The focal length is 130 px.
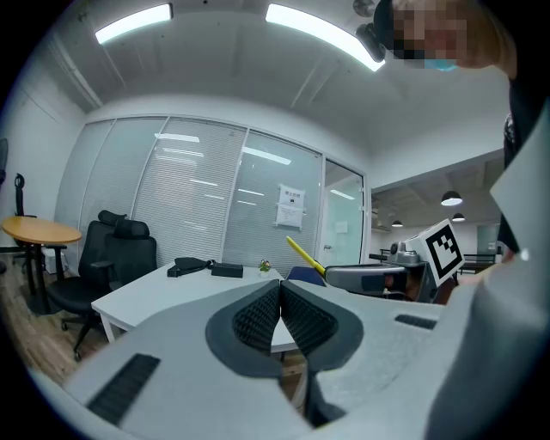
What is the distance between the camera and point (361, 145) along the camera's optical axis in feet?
6.337

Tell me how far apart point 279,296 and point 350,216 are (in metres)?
1.985

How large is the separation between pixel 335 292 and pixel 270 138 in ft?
5.653

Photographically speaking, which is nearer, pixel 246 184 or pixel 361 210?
pixel 246 184

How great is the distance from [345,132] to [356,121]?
0.565 metres

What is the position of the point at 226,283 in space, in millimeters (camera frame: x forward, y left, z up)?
(785, 334, -436)

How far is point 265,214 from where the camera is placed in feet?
4.467

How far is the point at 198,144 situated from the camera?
3.937ft

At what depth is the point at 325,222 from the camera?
62.69 inches

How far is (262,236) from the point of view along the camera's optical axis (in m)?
1.331

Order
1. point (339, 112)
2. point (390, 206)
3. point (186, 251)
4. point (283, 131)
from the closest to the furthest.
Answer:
point (186, 251) → point (283, 131) → point (339, 112) → point (390, 206)

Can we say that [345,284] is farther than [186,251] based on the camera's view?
No

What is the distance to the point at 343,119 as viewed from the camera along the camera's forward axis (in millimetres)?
1861

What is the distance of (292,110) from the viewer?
1583 millimetres

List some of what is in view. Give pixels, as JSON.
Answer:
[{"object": "knife", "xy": [305, 256]}]

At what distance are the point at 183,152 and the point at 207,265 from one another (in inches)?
47.64

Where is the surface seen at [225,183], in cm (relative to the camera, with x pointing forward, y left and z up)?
(126.3, 52.3, 35.9)

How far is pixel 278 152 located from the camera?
1466mm
